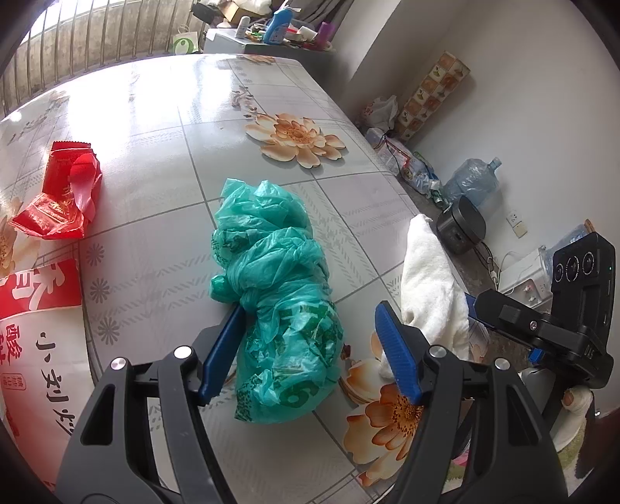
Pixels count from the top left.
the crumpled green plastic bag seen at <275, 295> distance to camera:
3.9 in.
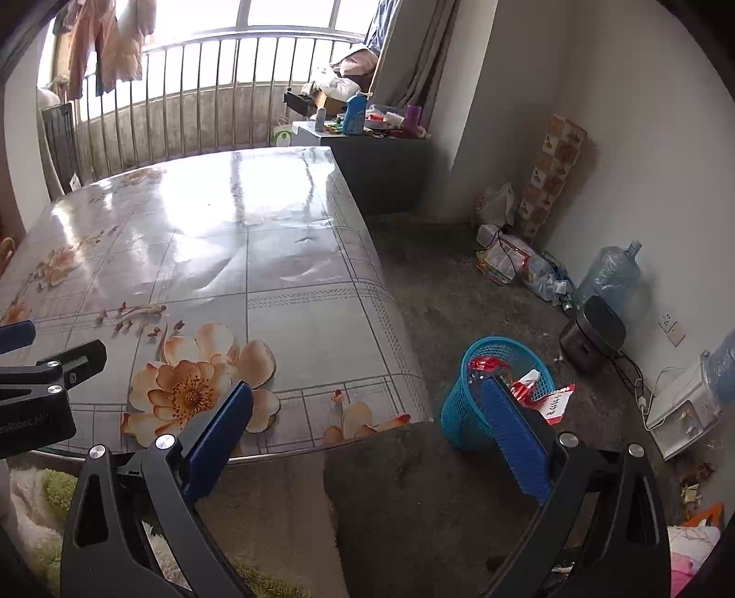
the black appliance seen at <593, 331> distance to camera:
29.7 in.
